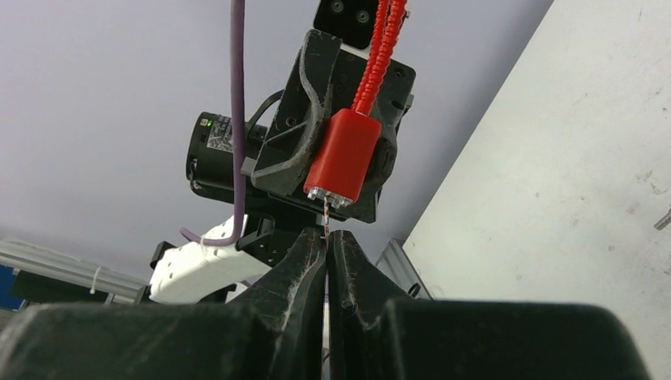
<question>The spot at pixel (574, 128) is how far from the camera, in centimeters?</question>
<answer>54.2 centimeters</answer>
<question>how far away is the spot at pixel (614, 3) from the camera in this shot
Use centimeters.</question>
<answer>55.7 centimeters</answer>
<question>Which is the far one, the spot at pixel (509, 98) or the spot at pixel (517, 255)?</question>
<answer>the spot at pixel (509, 98)</answer>
<question>What's the depth of the spot at pixel (528, 221) in this frame, in centimeters?</question>
<answer>55.6 centimeters</answer>
<question>Distance, the spot at pixel (517, 255) to the spot at pixel (614, 3), in centimeters?</question>
<answer>38.7 centimeters</answer>
